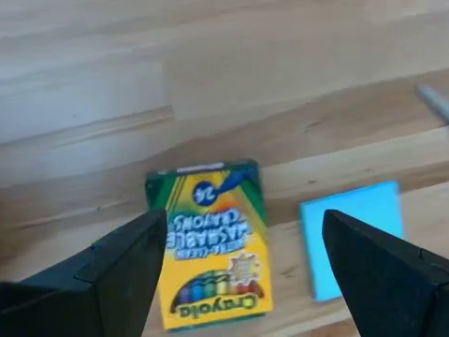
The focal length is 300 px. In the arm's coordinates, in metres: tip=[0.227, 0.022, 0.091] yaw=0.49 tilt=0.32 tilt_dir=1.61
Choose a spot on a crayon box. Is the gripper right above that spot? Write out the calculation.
Crayon box: at (207, 248)
Where the gripper would land: (221, 193)
Offset right in the picture ≈ -0.010 m
Offset up in the picture ≈ -0.036 m
Picture right, in the arm's axes = (cos(yaw), sin(yaw)) = (cos(0.49), sin(0.49)) = (0.882, 0.471)
Picture up, in the arm's axes = (-sin(yaw), cos(yaw)) = (-0.471, 0.882)
Move = offset right · picture right + offset up · picture up = -0.010 · (0.882, 0.471) + (-0.036) · (-0.471, 0.882) = (0.008, -0.036) m
Goal = tip + move = (0.227, 0.022) + (0.008, -0.036) = (0.235, -0.014) m
Distance to move = √(0.008² + (-0.036)²) = 0.037 m
Lined up (within 0.02 m)? 0.037 ≥ 0.02, so no
